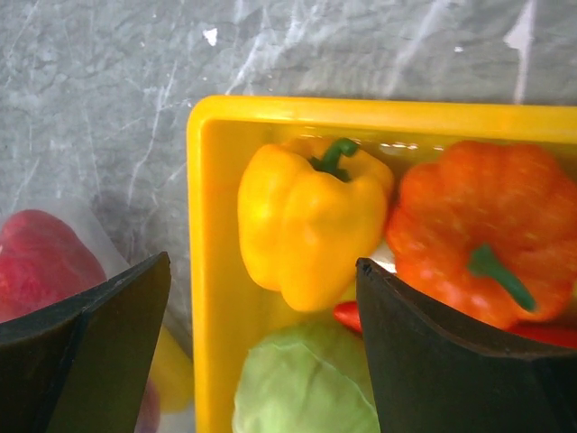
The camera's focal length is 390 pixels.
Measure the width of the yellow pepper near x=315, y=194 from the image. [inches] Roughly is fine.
~3 in

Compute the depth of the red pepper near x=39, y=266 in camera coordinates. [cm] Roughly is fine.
~26 cm

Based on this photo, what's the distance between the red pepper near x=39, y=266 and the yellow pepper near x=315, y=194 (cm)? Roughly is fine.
~20 cm

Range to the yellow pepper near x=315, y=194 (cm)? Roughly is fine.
~17 cm

